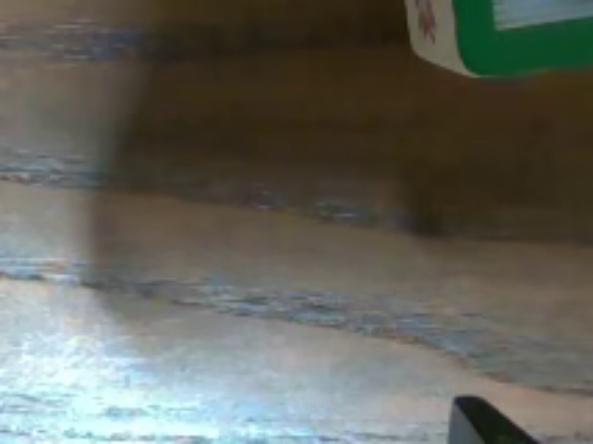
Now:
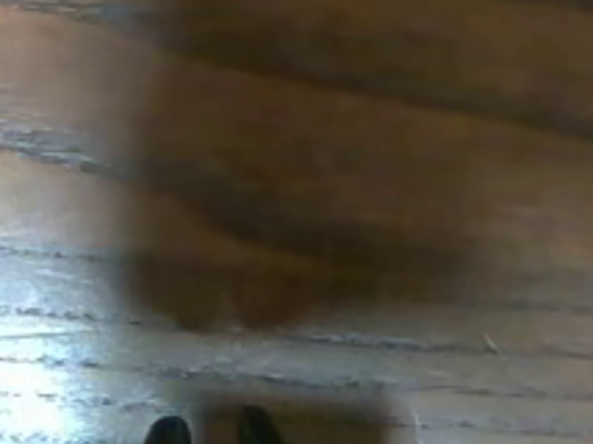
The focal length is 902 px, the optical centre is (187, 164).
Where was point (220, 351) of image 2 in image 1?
out of view
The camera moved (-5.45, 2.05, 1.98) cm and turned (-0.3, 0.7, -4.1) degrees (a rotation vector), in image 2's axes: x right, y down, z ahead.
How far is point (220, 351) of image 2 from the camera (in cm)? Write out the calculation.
Match in image 1: out of view, so can't triangulate
Estimated depth ~ 11.4 cm
